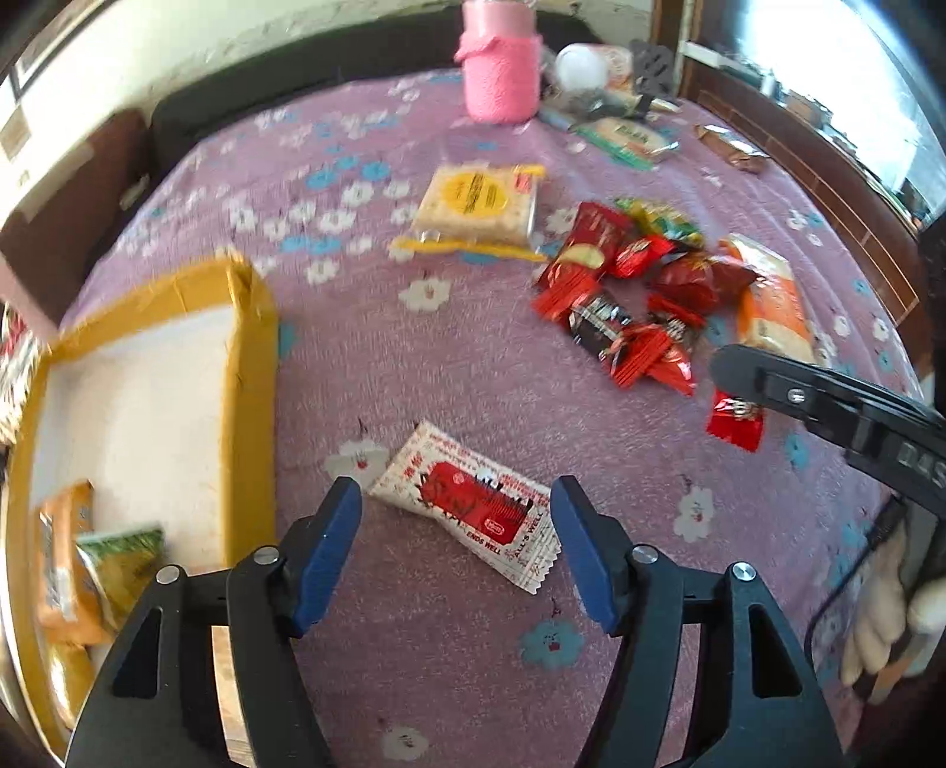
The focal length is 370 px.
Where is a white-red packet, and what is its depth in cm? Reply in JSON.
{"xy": [494, 510], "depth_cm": 13.5}
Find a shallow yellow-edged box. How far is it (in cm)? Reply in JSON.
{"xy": [152, 401], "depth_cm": 16.0}
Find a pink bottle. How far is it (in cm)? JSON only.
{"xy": [510, 86], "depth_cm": 26.5}
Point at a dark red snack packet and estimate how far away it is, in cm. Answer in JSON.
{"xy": [701, 283], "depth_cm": 15.2}
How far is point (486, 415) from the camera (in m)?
0.155
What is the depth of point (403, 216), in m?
0.222
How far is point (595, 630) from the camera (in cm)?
10.9
